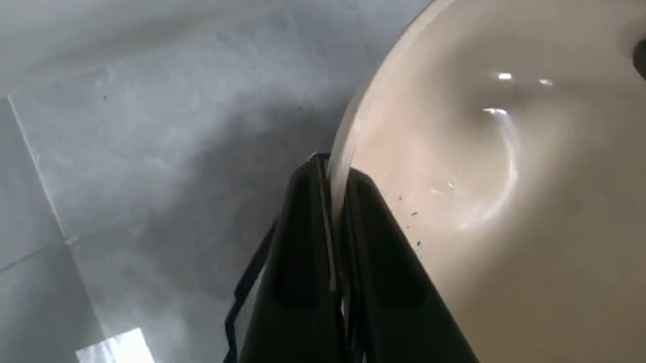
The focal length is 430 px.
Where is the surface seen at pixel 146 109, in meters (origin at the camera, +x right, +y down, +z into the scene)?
(-0.269, -0.110, 0.645)

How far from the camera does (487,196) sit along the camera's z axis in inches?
6.89

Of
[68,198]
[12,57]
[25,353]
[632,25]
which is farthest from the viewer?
[68,198]

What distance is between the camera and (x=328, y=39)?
0.661m

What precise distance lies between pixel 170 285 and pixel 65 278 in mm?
159

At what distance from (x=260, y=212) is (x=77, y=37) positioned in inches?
15.38

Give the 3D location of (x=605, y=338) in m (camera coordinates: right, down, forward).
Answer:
(0.100, 0.055, 0.154)

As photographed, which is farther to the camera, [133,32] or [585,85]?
[133,32]

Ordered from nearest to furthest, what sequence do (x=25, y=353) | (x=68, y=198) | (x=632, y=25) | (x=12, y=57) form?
(x=632, y=25), (x=12, y=57), (x=25, y=353), (x=68, y=198)

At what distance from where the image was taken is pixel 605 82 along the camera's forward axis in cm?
15.7

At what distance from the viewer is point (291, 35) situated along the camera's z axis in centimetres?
65.6

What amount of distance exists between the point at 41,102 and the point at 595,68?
696mm

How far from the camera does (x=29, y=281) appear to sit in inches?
21.63

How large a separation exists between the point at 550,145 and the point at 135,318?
718mm

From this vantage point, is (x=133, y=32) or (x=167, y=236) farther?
(x=167, y=236)

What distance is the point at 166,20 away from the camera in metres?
0.422

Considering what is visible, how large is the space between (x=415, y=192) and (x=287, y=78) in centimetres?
53.7

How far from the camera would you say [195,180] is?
0.679 m

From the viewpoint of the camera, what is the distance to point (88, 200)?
2.151 ft

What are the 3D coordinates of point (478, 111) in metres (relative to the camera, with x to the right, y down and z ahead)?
(0.058, -0.026, 0.164)

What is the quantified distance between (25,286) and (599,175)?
0.634 meters

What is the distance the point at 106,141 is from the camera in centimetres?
64.4

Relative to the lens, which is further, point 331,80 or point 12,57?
point 331,80
